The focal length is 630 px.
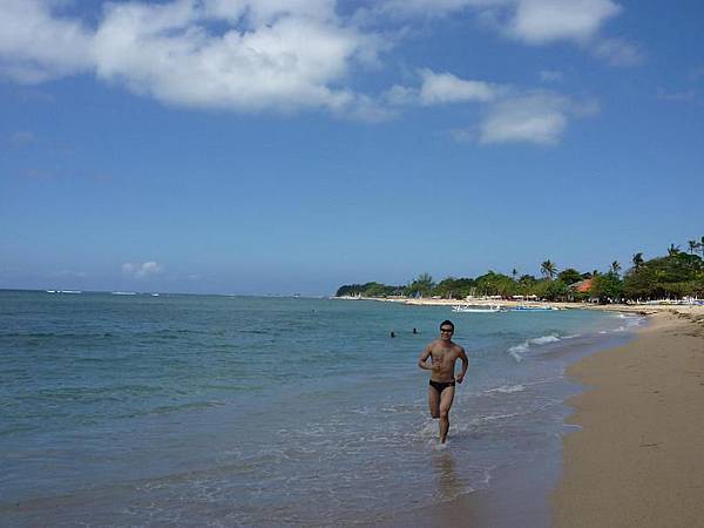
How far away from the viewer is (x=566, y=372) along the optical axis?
18.0 m

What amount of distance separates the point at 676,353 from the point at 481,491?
60.9ft

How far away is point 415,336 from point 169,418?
3121 cm

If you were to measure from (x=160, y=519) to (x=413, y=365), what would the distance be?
15.5 m

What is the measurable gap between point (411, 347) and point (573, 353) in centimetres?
759

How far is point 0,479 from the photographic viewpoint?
7070 millimetres

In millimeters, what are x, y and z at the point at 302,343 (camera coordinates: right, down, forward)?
(-2480, 3939, 31141)

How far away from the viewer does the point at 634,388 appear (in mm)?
13562

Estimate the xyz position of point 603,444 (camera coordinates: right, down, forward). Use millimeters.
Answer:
(3329, 2382, 8281)

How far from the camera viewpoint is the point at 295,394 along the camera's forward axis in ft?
45.2

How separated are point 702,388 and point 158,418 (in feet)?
34.8

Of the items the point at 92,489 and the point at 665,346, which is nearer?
the point at 92,489

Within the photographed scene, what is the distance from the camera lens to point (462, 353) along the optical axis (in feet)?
29.3

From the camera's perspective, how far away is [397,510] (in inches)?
230

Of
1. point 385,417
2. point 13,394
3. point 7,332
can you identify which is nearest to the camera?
point 385,417

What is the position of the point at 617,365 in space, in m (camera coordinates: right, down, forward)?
(8.16, 3.12, 19.22)

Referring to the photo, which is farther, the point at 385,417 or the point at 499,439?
the point at 385,417

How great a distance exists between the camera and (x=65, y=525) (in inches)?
221

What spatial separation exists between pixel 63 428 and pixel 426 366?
19.1 feet

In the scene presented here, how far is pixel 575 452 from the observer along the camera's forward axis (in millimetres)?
7938

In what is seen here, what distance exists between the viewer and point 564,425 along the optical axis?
9883mm

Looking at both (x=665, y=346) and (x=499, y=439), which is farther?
(x=665, y=346)

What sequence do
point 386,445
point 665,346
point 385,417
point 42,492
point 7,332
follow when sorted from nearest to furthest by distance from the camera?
point 42,492
point 386,445
point 385,417
point 665,346
point 7,332
